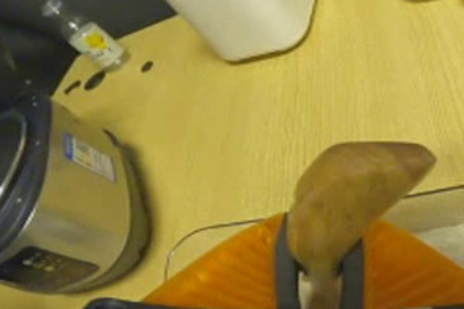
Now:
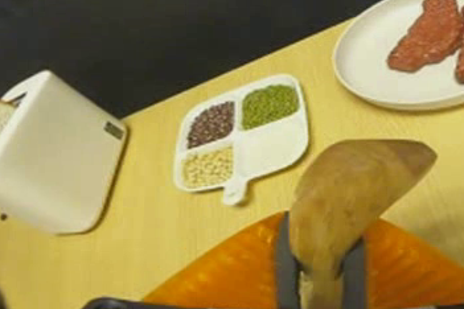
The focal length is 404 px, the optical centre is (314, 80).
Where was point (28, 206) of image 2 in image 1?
[256, 4]
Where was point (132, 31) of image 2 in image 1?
out of view
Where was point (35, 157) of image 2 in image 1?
out of view
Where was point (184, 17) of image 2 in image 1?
out of view
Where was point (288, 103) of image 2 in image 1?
out of view
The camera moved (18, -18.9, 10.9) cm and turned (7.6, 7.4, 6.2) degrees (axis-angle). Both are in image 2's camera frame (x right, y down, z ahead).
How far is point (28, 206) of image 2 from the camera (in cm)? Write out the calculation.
Match in image 1: (256, 4)
Lens distortion: too large to triangulate
Depth ≈ 32.1 cm
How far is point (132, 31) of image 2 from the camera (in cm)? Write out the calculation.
Match in image 1: out of view, so can't triangulate
Depth ≈ 56.9 cm
